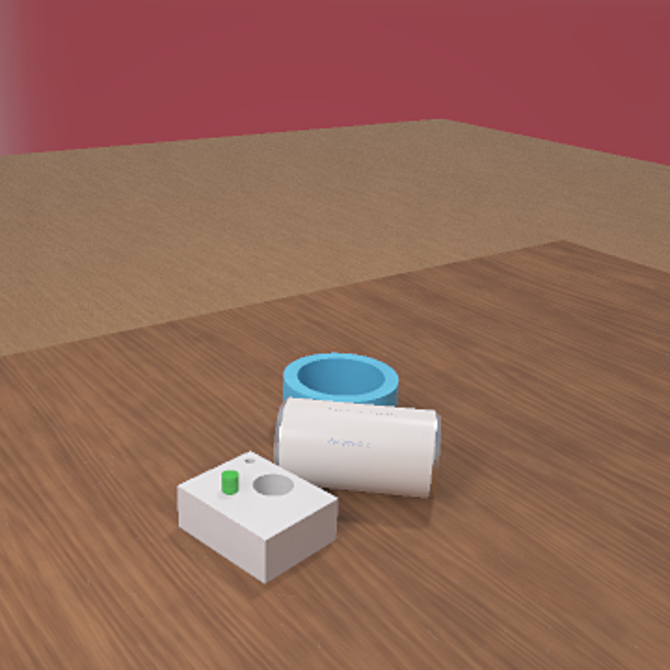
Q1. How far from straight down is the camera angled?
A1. 68°

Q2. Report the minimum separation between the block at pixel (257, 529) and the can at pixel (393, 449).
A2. 0.5 cm

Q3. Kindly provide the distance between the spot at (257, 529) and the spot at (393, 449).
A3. 12.6 cm

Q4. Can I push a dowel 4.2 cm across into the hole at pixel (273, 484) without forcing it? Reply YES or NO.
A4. NO

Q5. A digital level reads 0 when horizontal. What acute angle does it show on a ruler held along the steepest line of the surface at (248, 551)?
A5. 90°

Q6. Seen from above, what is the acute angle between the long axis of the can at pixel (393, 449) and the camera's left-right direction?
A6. 6°

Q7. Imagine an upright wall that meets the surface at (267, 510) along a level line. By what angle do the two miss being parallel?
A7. 90°

